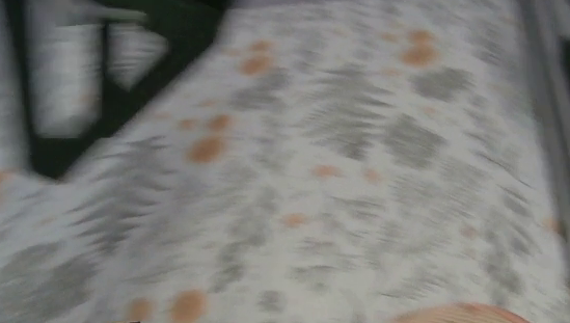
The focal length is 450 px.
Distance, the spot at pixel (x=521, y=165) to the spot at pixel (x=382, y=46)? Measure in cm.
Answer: 23.9 centimetres
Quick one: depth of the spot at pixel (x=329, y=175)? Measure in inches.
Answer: 15.8 inches
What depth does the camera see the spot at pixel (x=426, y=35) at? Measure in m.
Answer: 0.521 metres
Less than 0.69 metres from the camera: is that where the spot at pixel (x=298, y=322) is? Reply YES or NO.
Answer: YES
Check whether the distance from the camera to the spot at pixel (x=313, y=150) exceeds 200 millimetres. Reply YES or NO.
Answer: YES
